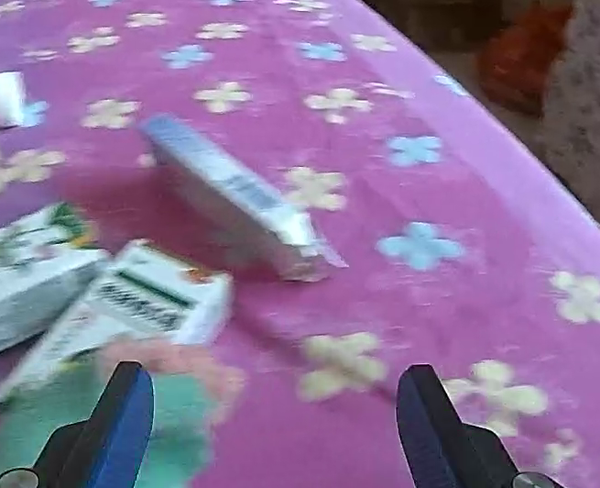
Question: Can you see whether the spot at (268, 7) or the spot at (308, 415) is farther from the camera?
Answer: the spot at (268, 7)

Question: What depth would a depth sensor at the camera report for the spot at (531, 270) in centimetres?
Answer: approximately 30.0 centimetres

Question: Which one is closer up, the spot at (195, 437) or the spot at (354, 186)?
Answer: the spot at (195, 437)

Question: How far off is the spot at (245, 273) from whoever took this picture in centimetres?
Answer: approximately 28.3 centimetres

